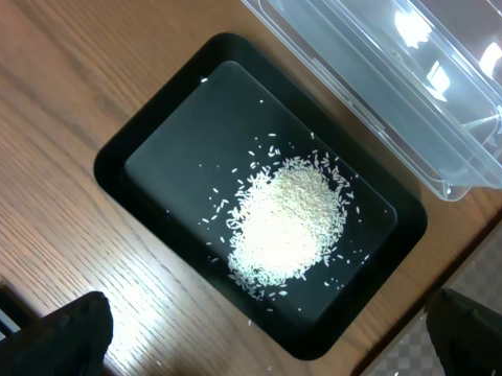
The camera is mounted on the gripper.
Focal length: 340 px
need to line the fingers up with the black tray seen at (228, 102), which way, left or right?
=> left
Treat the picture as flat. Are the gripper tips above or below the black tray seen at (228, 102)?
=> below
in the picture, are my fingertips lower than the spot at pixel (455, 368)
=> no
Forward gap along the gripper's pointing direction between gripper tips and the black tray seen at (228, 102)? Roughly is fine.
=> about 28 cm
